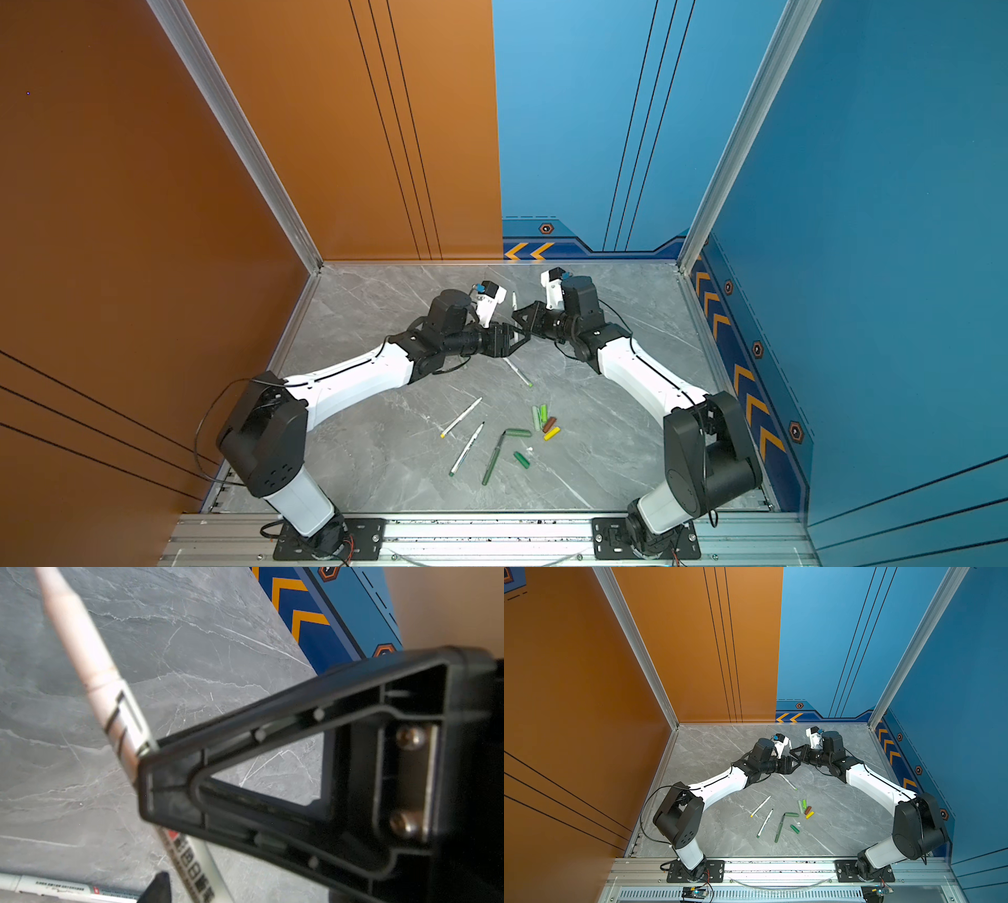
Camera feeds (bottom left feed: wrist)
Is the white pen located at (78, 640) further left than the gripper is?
Yep

